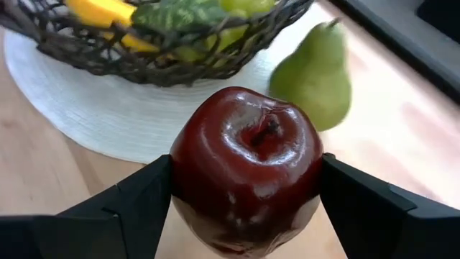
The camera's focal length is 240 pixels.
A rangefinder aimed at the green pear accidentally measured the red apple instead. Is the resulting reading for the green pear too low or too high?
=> too low
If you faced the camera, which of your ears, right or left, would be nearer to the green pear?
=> left
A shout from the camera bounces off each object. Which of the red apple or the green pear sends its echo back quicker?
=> the red apple
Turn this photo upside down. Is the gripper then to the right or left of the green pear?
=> right
